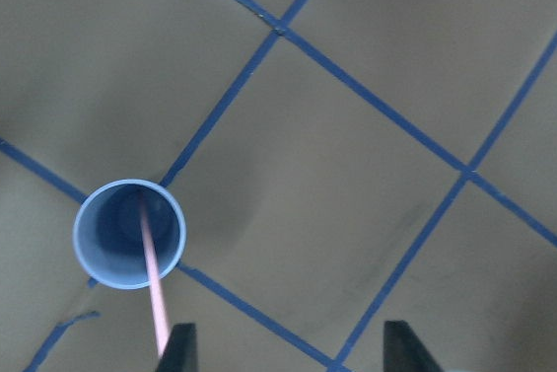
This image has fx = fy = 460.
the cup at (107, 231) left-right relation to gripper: left
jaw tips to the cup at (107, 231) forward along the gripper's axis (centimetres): 24
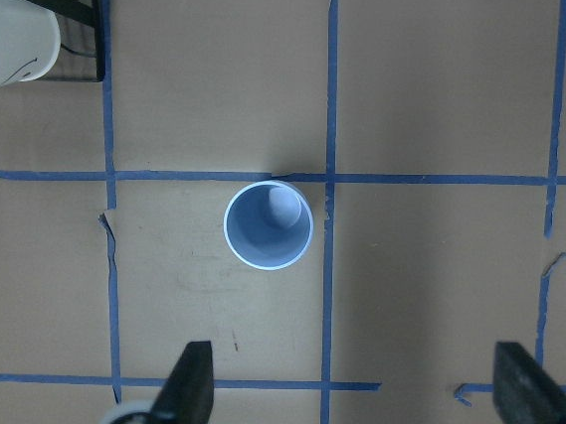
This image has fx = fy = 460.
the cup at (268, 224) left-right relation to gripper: left
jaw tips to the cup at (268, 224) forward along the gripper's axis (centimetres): 35
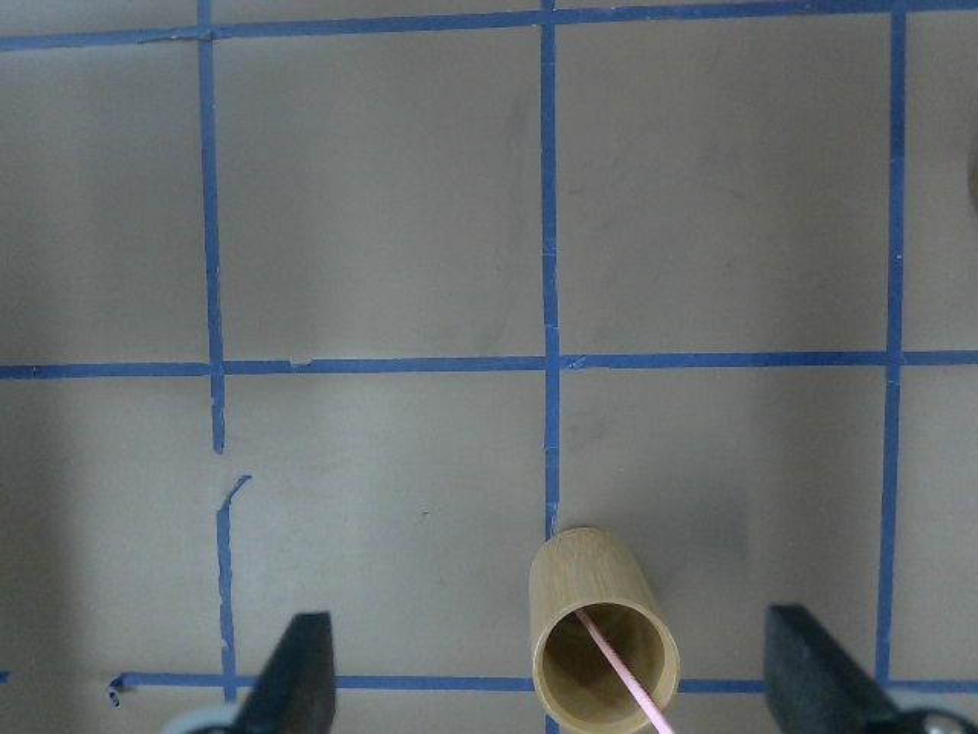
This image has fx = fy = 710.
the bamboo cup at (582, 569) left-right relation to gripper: right
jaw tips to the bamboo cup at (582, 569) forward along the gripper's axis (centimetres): 27
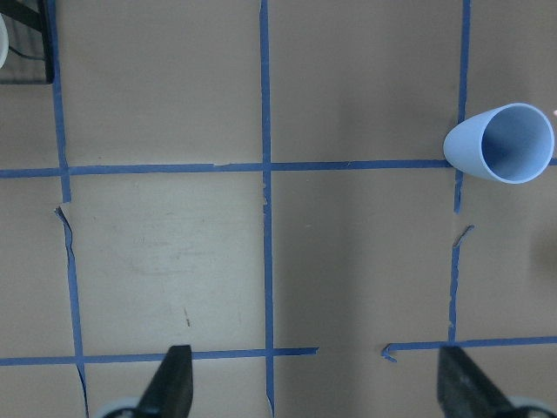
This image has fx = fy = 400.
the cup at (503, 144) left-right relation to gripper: right
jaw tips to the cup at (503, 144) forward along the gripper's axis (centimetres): 33
